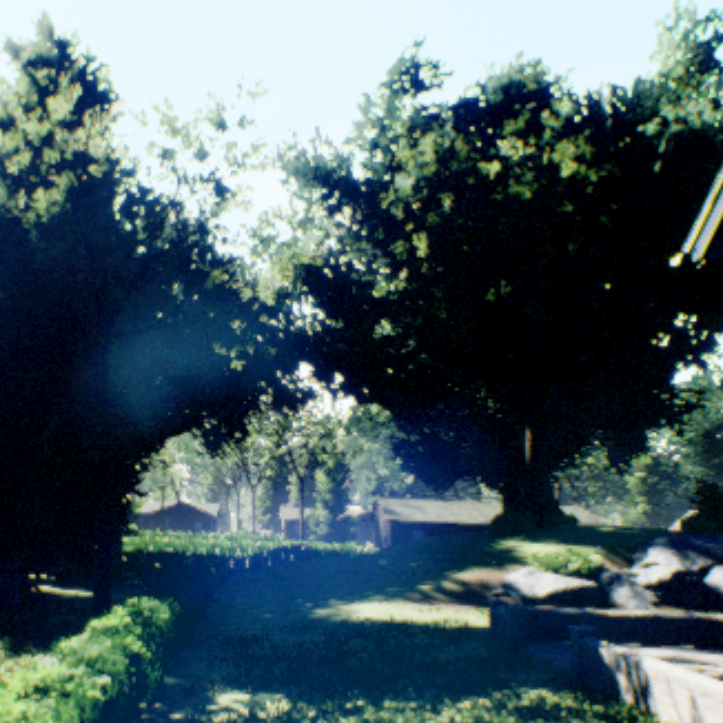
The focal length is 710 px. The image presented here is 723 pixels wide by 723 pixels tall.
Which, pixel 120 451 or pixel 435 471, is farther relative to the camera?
pixel 435 471

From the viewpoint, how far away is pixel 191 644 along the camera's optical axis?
20508mm

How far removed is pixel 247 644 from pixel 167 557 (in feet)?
63.0

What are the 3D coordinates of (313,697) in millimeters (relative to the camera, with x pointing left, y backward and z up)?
(1024, -14072, -6949)

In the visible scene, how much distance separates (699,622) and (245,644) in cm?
1251

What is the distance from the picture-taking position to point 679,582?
3111 cm

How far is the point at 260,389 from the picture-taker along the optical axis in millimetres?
54702

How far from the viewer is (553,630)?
19.3 m

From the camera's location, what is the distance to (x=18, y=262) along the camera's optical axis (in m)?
26.0

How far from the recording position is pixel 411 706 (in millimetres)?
12691

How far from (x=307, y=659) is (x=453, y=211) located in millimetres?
32766

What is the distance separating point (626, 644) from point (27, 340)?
72.5ft

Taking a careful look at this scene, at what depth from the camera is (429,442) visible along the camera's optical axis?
62286 mm

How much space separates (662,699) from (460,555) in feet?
83.4

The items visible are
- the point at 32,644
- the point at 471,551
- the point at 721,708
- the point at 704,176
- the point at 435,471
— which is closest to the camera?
the point at 721,708

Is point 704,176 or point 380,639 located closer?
point 380,639

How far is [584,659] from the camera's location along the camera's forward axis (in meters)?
14.1

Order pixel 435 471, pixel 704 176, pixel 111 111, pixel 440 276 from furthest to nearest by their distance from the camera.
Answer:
pixel 435 471, pixel 440 276, pixel 704 176, pixel 111 111

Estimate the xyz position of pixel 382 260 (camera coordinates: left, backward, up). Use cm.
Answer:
(-94, -4682, 623)

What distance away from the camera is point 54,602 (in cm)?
2819

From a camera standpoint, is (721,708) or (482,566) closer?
(721,708)

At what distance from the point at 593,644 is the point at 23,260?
73.5 feet

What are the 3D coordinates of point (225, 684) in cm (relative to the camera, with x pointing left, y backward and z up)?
(315, -1532, -739)
